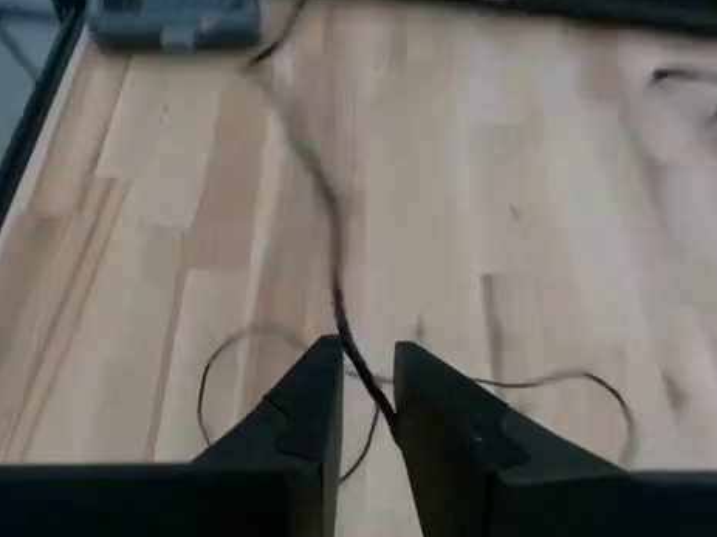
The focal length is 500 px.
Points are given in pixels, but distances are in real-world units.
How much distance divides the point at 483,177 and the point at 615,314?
0.501 feet

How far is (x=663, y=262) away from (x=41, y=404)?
478mm

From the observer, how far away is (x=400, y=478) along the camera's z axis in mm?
315

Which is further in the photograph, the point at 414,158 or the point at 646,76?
the point at 646,76

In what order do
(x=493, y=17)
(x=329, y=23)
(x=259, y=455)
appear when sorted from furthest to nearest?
1. (x=493, y=17)
2. (x=329, y=23)
3. (x=259, y=455)

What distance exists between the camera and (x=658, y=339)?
39.4 cm

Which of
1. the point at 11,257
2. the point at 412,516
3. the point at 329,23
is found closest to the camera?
the point at 412,516

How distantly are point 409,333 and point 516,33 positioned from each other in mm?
376

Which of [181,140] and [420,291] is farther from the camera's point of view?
[181,140]

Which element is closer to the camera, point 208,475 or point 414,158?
point 208,475

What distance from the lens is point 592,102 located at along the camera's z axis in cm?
51.4

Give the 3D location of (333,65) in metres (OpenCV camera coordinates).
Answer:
(-0.024, -0.195, 0.482)

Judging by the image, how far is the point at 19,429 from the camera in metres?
0.29

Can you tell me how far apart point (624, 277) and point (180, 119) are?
1.284 ft

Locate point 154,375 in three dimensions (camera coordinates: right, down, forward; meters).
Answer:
(-0.134, 0.070, 0.318)

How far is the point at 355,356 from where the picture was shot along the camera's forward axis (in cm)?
34.7

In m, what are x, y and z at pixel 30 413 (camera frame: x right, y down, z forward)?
(-0.203, 0.090, 0.294)

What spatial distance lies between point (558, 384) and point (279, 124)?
305 mm

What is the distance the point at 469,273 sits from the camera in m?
0.40

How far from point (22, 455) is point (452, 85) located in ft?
1.52

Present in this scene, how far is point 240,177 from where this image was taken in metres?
0.40

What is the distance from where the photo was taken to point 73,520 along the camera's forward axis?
0.03m

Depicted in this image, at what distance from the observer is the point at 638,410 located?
364 mm
